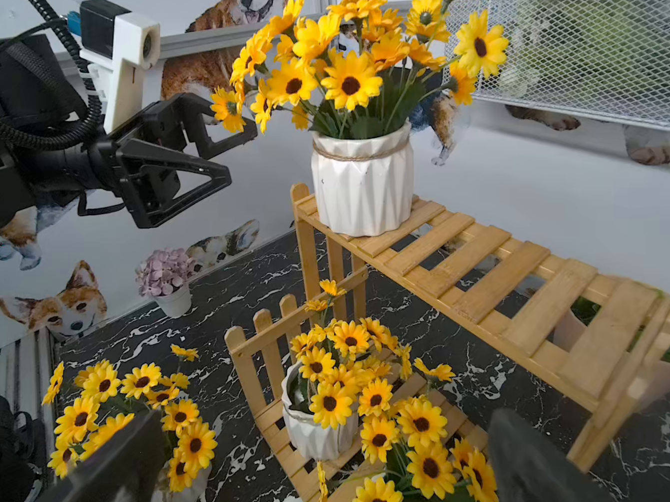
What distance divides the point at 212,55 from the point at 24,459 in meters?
0.66

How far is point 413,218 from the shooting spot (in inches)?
12.37

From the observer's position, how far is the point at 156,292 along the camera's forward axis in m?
0.58

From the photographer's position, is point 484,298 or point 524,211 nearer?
point 484,298

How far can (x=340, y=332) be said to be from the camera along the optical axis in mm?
337

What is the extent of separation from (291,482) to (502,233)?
35.8 centimetres

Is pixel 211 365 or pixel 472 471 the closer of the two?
pixel 472 471

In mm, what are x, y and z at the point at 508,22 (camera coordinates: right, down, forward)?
(198, -244, 378)

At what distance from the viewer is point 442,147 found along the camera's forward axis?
66.0 cm

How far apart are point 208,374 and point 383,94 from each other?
0.47 metres

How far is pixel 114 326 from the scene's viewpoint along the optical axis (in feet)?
2.08

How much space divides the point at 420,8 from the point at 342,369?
30.4 cm

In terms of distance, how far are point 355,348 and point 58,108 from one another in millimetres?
328

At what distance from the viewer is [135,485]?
0.08 meters

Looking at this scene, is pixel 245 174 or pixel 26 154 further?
pixel 245 174

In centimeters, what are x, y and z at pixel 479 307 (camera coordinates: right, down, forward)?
(9.3, 3.4, 22.2)

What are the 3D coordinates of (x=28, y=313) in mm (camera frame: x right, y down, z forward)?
(-575, 109, 617)

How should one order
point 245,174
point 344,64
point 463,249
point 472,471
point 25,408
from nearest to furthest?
point 344,64 < point 472,471 < point 463,249 < point 25,408 < point 245,174

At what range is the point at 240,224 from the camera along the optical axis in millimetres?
804

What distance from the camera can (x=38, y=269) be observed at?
59.6 cm

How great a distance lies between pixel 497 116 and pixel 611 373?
1.555ft

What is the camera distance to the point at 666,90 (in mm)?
309

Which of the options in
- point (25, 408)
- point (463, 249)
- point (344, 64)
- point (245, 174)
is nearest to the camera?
point (344, 64)
